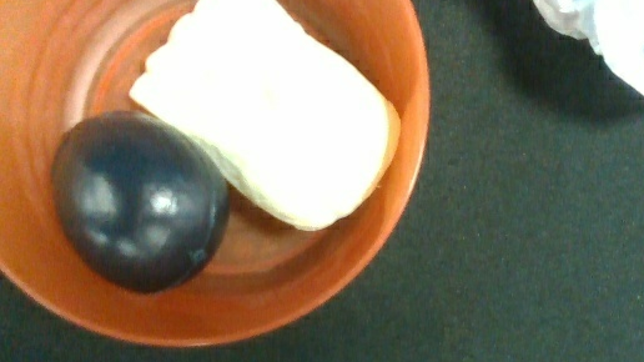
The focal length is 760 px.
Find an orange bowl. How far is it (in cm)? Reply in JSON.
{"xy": [373, 227], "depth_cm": 19.2}
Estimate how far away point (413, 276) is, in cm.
22.9
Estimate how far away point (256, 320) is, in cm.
19.2
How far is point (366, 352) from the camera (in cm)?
22.9
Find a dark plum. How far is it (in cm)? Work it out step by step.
Position in the image: (141, 200)
Opposite edges: (68, 131), (204, 267)
Size in the image = √((204 - 68)² + (267 - 131)²) = 192 px
True size ≈ 4.9 cm
Depth = focal length · true size / size in the image = 760 · 4.9 / 192 = 19.4 cm
